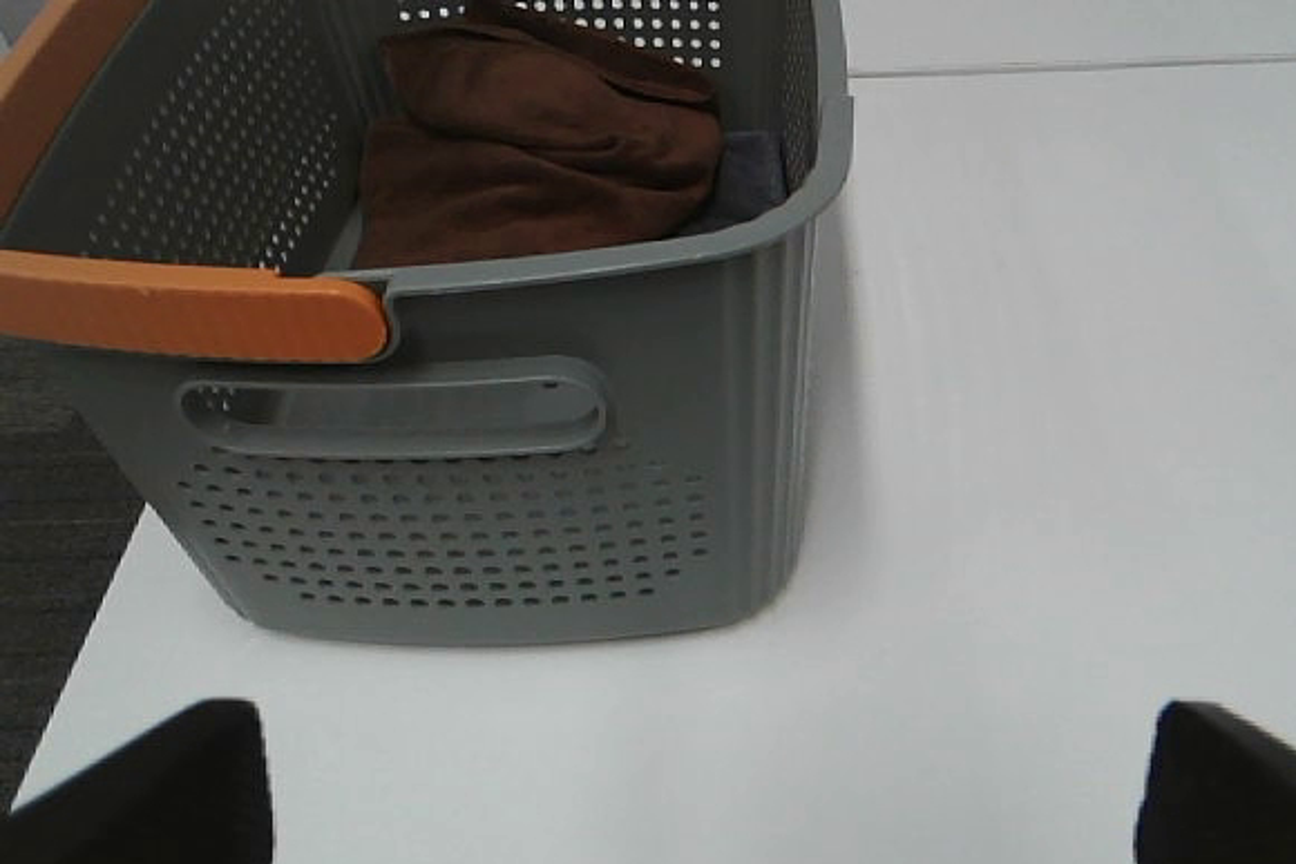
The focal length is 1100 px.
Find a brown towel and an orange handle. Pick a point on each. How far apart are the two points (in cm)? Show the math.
Brown towel: pixel (535, 146), depth ≈ 51.8 cm
Orange handle: pixel (191, 302), depth ≈ 26.1 cm
Gap in the image plane ≈ 12.3 cm
Depth gap = 51.8 - 26.1 = 25.7 cm
Total distance = √(gap in the image plane² + depth gap²) = √(12.3² + 25.7²) = 28.5 cm
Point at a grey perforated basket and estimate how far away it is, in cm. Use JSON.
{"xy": [490, 467], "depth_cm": 32.1}
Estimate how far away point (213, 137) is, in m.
0.438
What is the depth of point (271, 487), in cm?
33.4
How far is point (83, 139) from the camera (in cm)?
36.2
